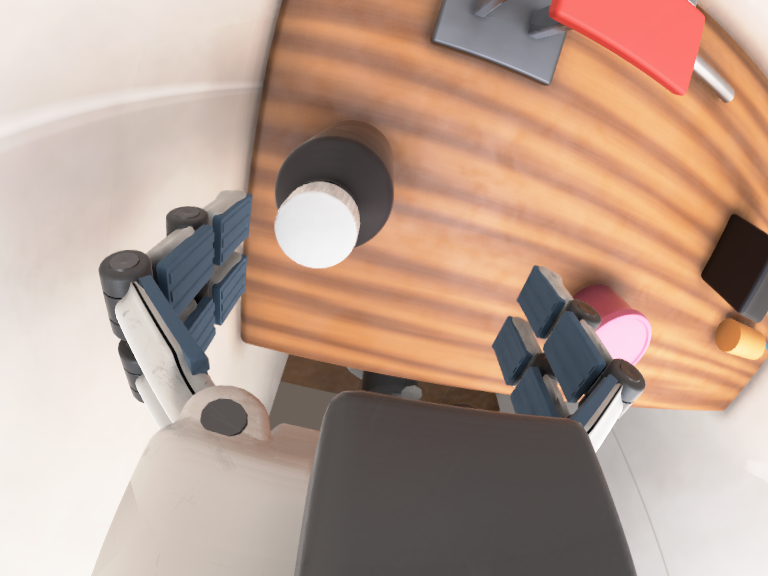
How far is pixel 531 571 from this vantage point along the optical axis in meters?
0.02

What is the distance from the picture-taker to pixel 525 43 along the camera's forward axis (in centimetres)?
21.5

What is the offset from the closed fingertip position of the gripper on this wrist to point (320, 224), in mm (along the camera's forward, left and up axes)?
(0, 28, 23)

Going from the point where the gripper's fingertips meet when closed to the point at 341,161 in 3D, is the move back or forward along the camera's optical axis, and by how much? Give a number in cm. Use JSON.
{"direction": "forward", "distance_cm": 2.3}

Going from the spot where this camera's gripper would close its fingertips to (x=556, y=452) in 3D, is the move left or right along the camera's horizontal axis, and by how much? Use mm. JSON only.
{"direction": "right", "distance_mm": 17}

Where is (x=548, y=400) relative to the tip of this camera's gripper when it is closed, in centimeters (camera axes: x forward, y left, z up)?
(-3.5, -5.9, -4.6)

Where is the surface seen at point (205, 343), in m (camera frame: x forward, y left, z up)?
(0.115, 0.064, -0.020)

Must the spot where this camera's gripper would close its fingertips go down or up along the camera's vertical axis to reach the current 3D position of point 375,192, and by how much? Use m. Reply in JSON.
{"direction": "up", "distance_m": 0.046}

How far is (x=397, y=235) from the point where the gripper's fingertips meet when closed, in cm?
18.0

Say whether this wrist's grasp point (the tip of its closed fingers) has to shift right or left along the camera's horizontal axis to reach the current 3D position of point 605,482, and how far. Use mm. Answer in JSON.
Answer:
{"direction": "right", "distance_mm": 23}

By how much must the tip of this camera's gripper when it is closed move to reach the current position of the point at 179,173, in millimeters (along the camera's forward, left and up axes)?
(26, 120, 62)

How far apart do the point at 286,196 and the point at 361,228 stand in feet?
0.15

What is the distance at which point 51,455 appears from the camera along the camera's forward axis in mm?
90

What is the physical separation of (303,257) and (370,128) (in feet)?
0.46

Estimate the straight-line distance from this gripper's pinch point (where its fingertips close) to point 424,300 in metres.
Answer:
0.22

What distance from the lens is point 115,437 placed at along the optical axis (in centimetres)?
14.6

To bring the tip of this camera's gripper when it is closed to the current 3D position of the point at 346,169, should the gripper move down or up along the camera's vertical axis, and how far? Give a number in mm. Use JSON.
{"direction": "up", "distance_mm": 56}

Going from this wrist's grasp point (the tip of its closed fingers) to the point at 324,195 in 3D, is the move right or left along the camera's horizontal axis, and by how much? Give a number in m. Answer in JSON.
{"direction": "left", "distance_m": 0.025}

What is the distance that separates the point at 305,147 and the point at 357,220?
5.7 centimetres

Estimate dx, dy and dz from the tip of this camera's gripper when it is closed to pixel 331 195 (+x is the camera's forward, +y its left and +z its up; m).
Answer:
(-0.006, 0.023, 0.034)
